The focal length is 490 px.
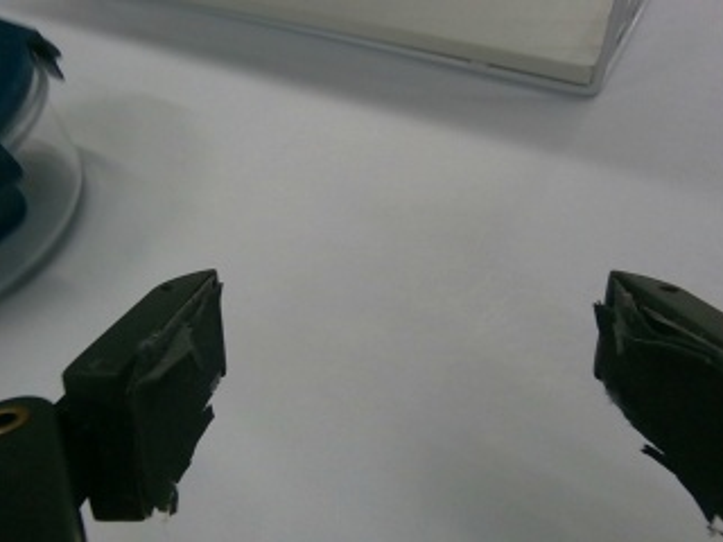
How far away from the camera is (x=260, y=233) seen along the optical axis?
21.5 cm

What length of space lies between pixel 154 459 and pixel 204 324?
0.03 meters

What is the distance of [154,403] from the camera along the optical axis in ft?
0.23

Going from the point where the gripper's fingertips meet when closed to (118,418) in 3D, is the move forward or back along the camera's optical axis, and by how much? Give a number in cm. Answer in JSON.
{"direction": "back", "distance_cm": 4.7}

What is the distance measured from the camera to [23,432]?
0.06 metres

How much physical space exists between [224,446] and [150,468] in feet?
0.34

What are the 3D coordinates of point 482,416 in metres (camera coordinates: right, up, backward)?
(0.039, -0.047, -0.158)

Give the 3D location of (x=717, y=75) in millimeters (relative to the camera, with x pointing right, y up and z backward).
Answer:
(168, 92, -228)

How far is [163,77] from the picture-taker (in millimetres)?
297

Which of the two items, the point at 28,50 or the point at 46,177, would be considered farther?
the point at 46,177

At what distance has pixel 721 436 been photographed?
0.07 m

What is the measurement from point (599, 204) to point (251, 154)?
0.16m

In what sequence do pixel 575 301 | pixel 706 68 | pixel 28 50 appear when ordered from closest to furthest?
1. pixel 575 301
2. pixel 28 50
3. pixel 706 68

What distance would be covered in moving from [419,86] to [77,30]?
0.26 metres

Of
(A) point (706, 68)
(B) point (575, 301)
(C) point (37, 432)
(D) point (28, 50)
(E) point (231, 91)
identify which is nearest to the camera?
(C) point (37, 432)

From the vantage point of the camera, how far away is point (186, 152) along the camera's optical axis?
9.97 inches

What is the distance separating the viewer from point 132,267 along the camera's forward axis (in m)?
0.21

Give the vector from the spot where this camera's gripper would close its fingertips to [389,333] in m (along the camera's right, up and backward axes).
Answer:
(0.000, -0.016, -0.067)

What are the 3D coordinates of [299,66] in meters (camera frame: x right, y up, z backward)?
(-0.036, 0.118, -0.282)

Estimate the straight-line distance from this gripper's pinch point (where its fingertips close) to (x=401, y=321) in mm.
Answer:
71

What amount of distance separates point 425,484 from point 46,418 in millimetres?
115

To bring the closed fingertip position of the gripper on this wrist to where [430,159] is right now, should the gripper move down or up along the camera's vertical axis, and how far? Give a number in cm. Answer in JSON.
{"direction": "up", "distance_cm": 5.8}

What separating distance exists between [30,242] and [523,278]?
21.5 cm

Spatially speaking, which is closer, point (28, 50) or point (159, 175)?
point (28, 50)

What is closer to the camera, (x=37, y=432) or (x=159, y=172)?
(x=37, y=432)

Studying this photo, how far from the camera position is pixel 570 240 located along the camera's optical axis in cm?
19.0

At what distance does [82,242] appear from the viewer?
22.7 cm
